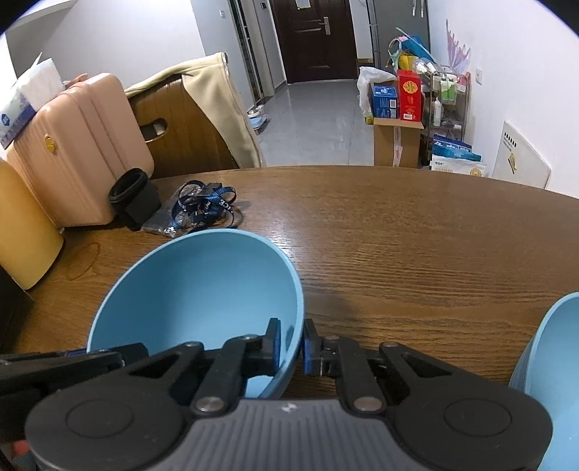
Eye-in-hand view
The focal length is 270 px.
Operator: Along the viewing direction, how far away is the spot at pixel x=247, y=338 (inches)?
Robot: around 4 in
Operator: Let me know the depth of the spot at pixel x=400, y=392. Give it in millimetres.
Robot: around 65 mm
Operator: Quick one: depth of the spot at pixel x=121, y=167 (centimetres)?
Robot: around 35 cm
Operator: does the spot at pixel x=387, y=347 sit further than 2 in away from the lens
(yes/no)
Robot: yes
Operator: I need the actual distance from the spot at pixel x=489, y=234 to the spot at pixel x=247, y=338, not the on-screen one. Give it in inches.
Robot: around 11 in
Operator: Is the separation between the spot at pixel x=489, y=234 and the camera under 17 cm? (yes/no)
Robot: no
